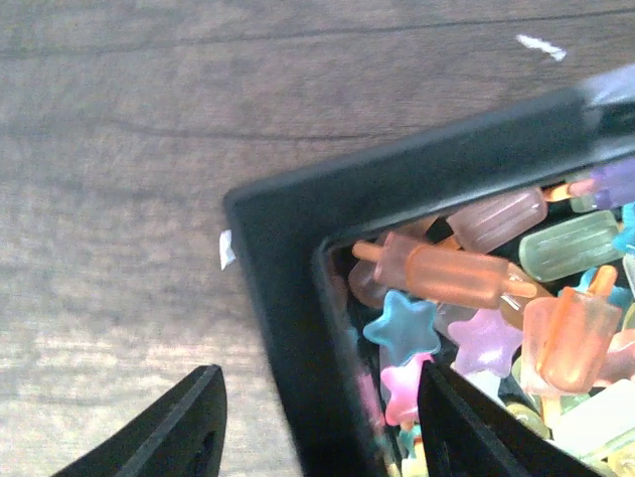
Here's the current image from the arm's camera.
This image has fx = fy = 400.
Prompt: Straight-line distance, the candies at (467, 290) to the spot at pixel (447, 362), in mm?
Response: About 23 mm.

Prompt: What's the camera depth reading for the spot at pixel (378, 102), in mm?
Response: About 122 mm.

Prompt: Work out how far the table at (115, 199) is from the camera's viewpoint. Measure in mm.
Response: About 128 mm.

